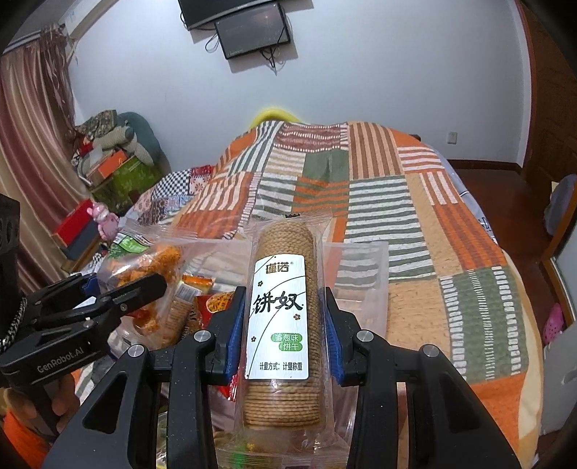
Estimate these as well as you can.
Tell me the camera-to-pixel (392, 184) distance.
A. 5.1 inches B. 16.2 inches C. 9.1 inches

B. 16.2 inches

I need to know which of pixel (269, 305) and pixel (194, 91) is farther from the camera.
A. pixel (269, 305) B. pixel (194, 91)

B. pixel (194, 91)

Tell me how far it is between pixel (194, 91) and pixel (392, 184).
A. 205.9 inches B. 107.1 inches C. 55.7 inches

C. 55.7 inches

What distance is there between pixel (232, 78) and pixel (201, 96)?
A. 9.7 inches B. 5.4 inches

A. 9.7 inches

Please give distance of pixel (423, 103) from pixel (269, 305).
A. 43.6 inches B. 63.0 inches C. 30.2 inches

B. 63.0 inches

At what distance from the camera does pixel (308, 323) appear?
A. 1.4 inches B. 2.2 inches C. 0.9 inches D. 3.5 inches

D. 3.5 inches

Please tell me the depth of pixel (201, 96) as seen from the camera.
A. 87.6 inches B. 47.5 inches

B. 47.5 inches

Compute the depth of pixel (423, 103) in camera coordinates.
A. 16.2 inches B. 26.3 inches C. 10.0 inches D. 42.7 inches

D. 42.7 inches

